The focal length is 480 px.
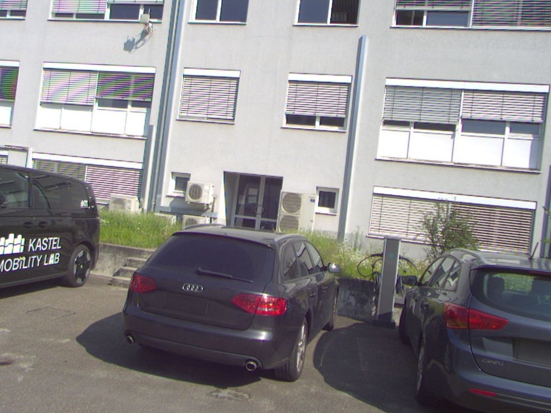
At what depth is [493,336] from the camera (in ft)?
12.7

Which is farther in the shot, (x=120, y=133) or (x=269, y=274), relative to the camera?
(x=120, y=133)

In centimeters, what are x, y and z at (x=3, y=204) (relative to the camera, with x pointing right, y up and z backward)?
(-354, 2, -605)

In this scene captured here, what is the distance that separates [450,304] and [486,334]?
19.2 inches

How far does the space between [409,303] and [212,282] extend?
410 centimetres

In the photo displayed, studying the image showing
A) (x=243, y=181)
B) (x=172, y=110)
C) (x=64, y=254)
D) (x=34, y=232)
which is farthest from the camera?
(x=243, y=181)

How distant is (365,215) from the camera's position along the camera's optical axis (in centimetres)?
1432

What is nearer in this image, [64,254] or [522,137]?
[64,254]

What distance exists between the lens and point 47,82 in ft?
53.9

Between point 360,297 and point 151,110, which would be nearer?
point 360,297

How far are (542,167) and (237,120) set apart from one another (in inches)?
341

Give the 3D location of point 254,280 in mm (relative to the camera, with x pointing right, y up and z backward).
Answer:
(-193, -621, -4165)

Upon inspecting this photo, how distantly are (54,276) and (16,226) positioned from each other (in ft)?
4.56

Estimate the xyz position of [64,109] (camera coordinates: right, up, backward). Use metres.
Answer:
(-7.34, 3.23, -16.35)

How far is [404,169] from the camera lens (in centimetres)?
1422

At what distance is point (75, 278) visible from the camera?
816 centimetres

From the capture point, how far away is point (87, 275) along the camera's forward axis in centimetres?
855

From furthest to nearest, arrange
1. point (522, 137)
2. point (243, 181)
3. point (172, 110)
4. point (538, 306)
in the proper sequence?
1. point (243, 181)
2. point (172, 110)
3. point (522, 137)
4. point (538, 306)

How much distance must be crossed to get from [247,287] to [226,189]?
11.5 m

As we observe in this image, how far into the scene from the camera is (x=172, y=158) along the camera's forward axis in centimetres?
1540

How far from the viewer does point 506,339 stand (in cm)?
390

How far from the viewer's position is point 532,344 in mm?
3871

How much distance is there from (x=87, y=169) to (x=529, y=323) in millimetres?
14877
